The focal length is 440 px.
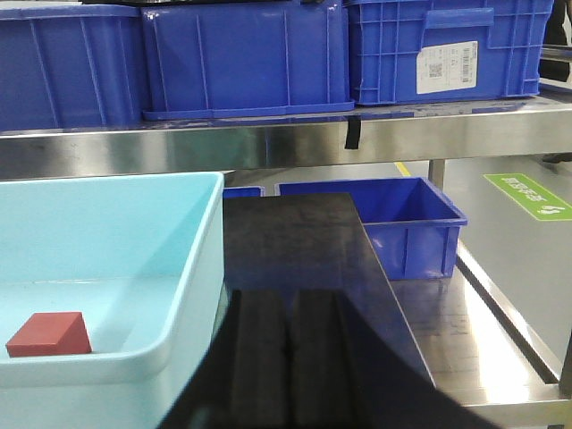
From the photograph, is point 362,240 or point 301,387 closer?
point 301,387

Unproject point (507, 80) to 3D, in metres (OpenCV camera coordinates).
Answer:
(0.372, -0.201, 0.748)

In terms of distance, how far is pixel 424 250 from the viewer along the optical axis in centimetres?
114.4

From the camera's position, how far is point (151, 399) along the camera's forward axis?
0.647ft

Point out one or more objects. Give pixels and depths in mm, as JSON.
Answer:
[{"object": "dark mat", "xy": [295, 241], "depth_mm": 492}, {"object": "red cube", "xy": [48, 333], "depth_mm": 277}, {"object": "steel rail", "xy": [269, 142], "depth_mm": 581}, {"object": "light turquoise tub", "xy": [192, 267], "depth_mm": 245}]

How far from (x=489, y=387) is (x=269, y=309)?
2.850ft

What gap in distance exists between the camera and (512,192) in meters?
2.610

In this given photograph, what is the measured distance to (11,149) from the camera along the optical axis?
0.580 m

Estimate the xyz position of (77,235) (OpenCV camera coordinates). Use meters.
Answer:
(-0.191, 0.032, 0.407)

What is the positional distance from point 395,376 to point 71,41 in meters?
0.658

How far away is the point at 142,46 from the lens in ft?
2.332

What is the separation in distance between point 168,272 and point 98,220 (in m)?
0.079

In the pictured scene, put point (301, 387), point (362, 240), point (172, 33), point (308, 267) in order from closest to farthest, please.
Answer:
point (301, 387)
point (308, 267)
point (362, 240)
point (172, 33)

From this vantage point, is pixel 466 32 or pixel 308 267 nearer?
pixel 308 267

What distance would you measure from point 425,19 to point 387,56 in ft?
0.258

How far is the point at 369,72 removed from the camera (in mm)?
742

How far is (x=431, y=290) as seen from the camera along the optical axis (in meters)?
1.130

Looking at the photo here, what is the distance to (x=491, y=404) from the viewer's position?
0.817 meters
